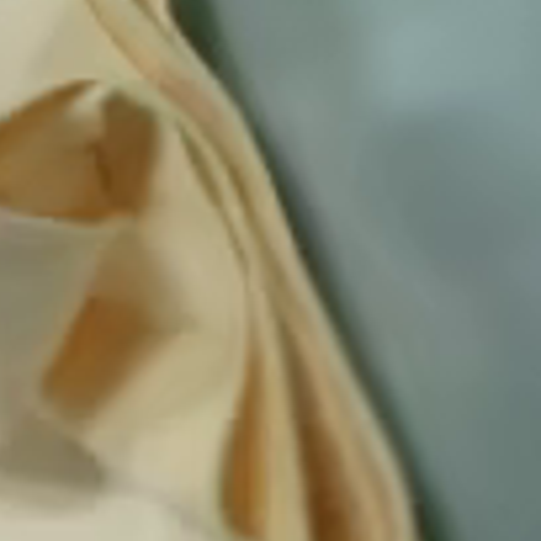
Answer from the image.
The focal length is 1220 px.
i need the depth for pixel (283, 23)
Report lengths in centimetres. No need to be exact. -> It's 16 cm away.
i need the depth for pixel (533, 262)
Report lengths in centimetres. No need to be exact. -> It's 15 cm away.
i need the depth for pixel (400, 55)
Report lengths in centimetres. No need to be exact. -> It's 15 cm away.
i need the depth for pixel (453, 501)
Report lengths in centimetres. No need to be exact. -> It's 17 cm away.
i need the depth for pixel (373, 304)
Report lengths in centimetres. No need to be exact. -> It's 17 cm away.
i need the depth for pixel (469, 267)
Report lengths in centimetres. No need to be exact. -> It's 16 cm away.
